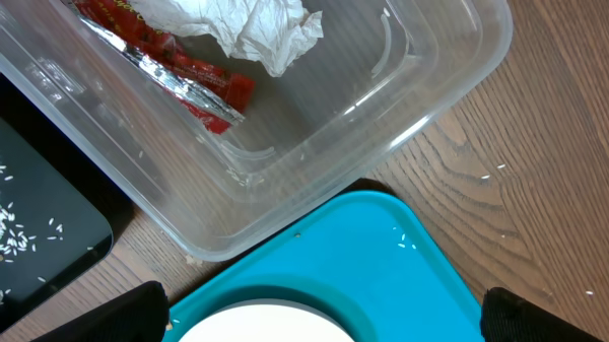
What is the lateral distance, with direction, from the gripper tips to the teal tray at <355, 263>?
2.6 cm to the right
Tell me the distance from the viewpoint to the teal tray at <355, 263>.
28.8 cm
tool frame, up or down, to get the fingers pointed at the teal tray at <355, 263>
down
